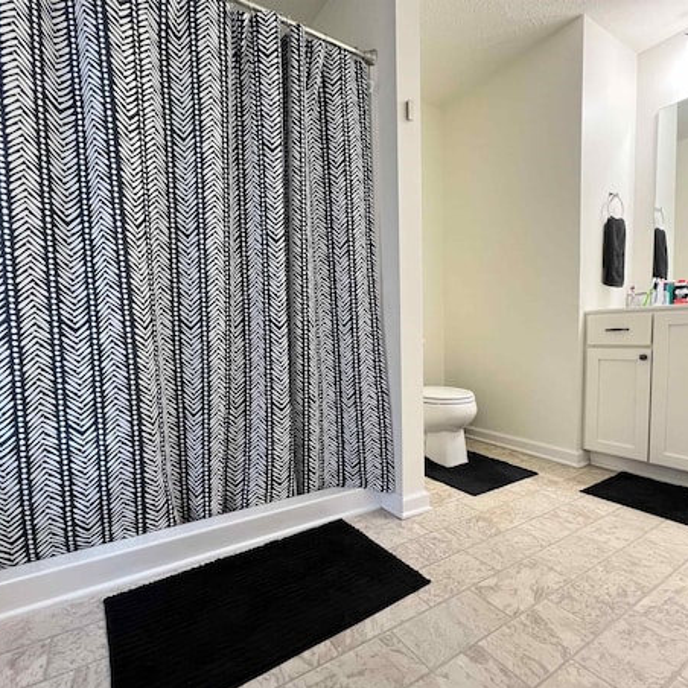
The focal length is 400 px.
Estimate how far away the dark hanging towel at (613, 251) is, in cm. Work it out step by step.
Opposite edges: (615, 216), (612, 287)
Real span ≈ 38.1 cm
Apparent span = √((615 - 612)² + (287 - 216)²) = 71 px
Distance from the camera = focal length × real span / apparent span = 400 × 38.1 / 71 = 214.6 cm
